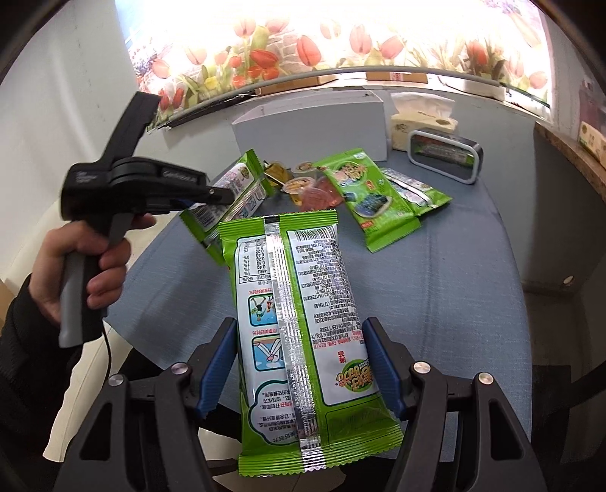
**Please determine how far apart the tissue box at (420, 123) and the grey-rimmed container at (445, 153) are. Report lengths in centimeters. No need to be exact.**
9

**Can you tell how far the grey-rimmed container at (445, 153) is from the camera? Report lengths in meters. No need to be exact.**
0.30

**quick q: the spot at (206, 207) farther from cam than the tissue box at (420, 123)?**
nope

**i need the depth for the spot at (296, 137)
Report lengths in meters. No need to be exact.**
0.39

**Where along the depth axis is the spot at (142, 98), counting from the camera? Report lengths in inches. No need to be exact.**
5

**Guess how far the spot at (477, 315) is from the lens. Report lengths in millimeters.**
171

